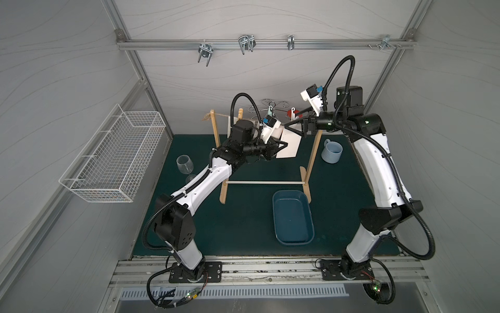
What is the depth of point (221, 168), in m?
0.55
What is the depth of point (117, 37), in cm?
77.7
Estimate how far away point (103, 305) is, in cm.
68.7
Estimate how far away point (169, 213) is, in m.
0.50
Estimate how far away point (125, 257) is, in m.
0.82
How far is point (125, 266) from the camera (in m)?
0.77
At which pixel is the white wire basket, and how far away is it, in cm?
(116, 167), 69.0 cm
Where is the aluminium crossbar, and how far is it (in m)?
(387, 43), 0.783 m
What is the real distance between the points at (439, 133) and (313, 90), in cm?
52.9
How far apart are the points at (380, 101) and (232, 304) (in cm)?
116.4
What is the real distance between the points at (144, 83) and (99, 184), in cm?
54.0
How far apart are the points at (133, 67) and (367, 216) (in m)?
1.10
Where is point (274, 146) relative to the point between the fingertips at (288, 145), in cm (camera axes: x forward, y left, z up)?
-7.8, 5.9, -1.0
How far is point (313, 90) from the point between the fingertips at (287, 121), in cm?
14.0
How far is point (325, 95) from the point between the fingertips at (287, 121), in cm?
14.9
